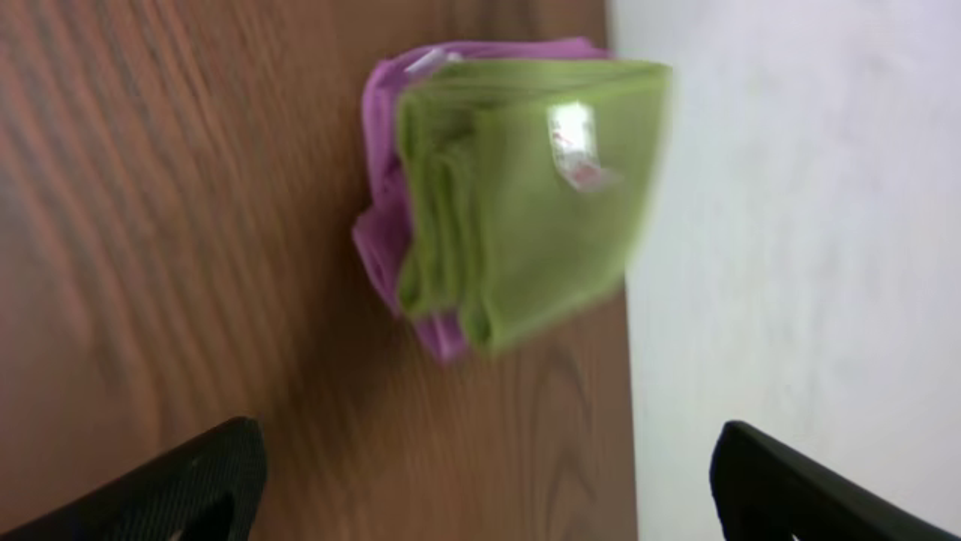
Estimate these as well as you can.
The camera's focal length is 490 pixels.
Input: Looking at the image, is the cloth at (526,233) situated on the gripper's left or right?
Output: right
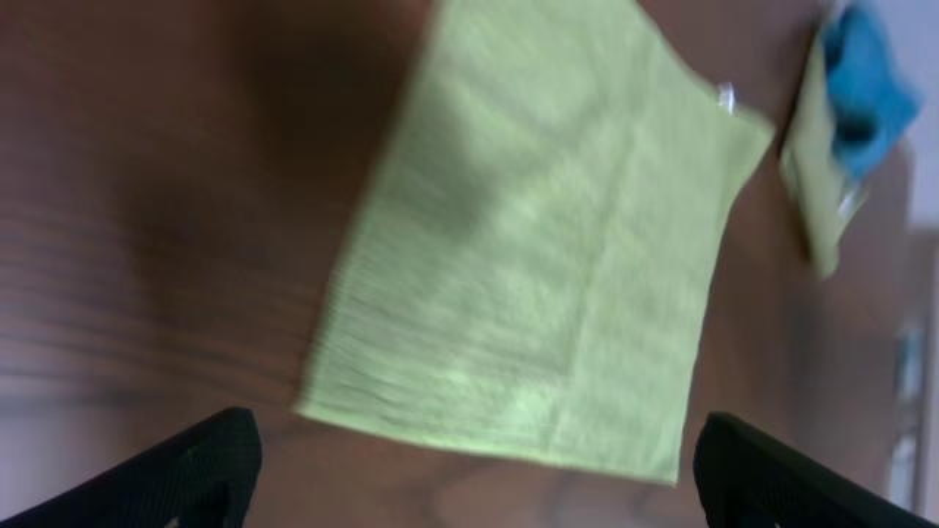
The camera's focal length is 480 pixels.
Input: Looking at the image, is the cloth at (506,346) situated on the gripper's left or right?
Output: right
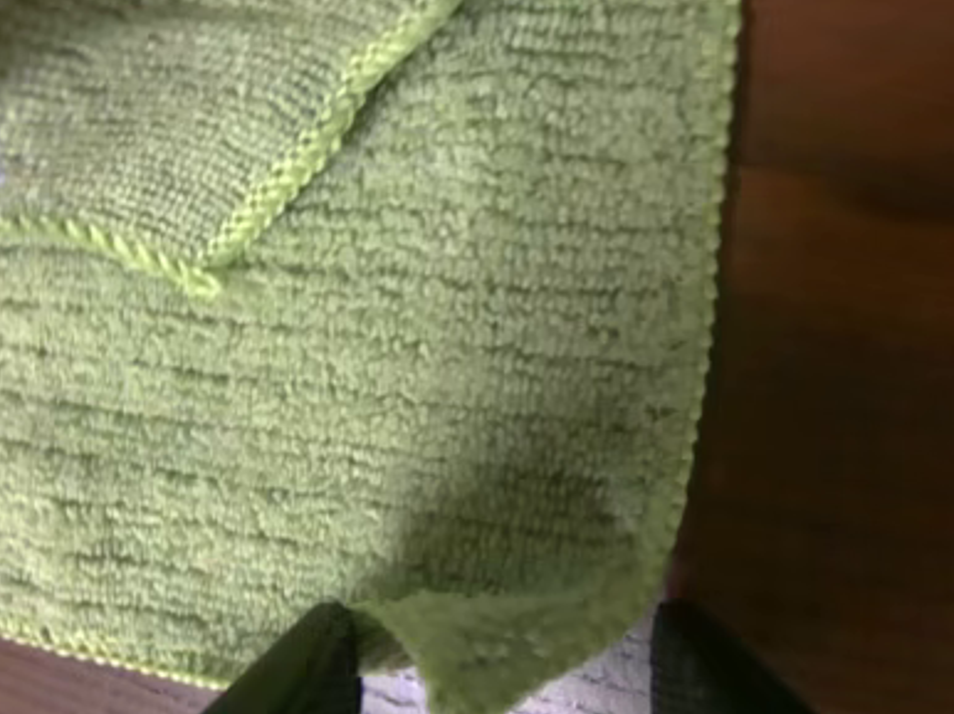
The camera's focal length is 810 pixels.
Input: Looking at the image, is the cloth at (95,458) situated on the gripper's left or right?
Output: left
